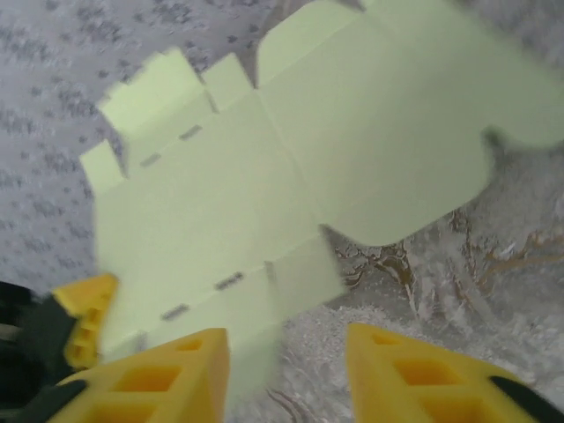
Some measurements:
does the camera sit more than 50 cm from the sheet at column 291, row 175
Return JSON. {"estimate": false}
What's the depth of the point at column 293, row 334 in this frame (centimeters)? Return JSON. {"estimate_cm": 29.8}
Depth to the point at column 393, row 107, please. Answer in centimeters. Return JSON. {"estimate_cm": 21.8}
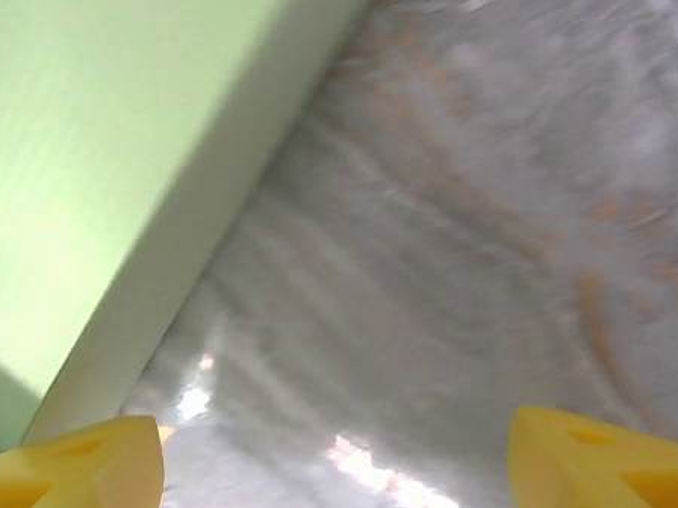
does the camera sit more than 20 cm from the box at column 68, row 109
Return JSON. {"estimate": false}
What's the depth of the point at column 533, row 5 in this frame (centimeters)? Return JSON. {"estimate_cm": 9.7}
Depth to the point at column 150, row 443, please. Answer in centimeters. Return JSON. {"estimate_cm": 9.2}
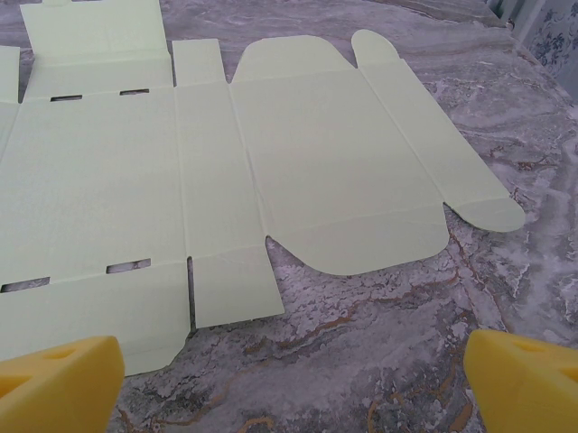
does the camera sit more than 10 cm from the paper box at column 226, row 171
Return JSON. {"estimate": true}
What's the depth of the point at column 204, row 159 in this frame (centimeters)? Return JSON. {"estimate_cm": 21.5}
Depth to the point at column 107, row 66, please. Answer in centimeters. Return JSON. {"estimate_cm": 27.3}
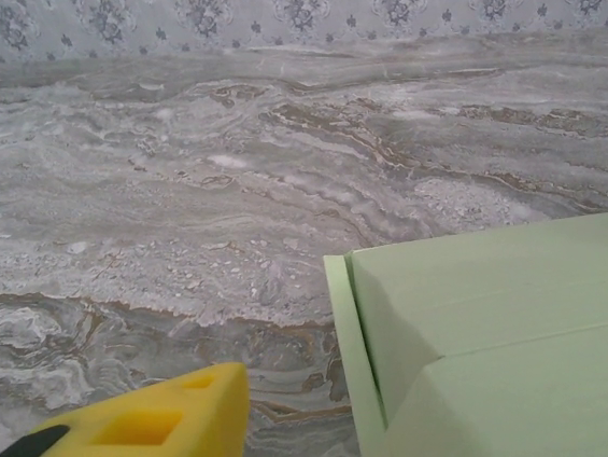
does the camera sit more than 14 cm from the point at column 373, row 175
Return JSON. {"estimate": true}
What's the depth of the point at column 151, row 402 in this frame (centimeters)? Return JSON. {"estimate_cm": 7.3}
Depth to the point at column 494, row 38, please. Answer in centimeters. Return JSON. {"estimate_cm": 47.3}
